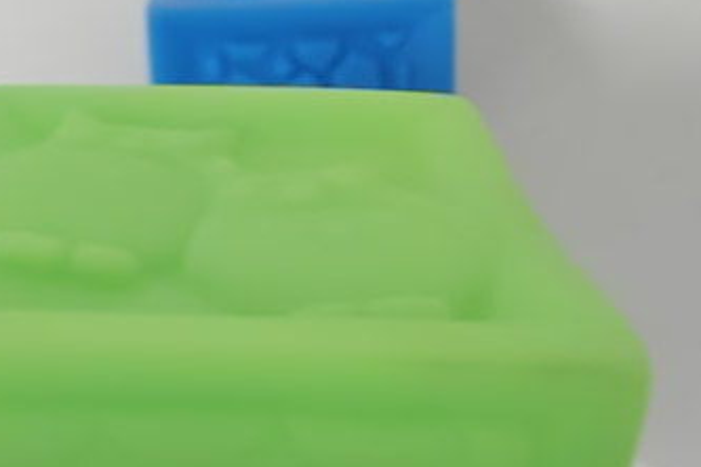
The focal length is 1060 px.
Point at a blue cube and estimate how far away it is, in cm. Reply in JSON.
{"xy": [310, 19], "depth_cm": 18.5}
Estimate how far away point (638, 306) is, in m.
0.26
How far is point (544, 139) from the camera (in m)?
0.24
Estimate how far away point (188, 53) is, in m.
0.18
